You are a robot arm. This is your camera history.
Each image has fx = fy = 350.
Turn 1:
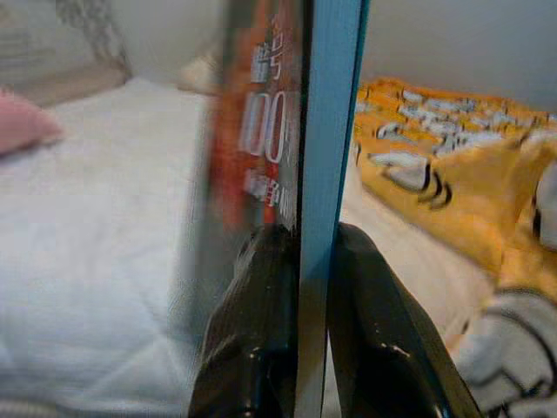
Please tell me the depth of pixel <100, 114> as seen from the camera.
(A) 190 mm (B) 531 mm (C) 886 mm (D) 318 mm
C
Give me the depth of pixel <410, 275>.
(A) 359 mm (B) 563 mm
A
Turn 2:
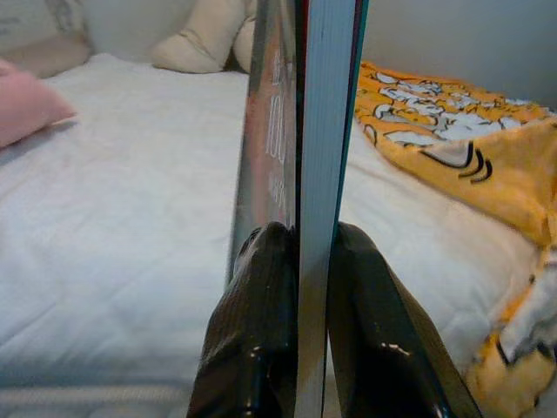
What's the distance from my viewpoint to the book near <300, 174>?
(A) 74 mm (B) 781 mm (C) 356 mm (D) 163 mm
A
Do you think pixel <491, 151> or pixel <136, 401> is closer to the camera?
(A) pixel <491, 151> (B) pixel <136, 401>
B
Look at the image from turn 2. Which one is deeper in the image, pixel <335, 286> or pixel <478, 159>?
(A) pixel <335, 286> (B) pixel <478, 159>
B
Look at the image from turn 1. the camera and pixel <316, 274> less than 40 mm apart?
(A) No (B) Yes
A
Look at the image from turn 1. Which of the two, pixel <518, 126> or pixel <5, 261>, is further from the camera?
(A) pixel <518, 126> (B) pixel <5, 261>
A
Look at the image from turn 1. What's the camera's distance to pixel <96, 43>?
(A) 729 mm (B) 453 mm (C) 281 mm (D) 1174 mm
D
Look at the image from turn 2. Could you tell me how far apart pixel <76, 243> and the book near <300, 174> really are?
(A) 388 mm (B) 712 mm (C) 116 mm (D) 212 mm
A
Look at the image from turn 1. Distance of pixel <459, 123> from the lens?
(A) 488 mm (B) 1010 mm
B
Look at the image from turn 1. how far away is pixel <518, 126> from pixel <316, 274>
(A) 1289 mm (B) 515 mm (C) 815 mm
A
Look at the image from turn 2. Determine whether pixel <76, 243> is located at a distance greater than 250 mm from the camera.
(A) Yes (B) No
A
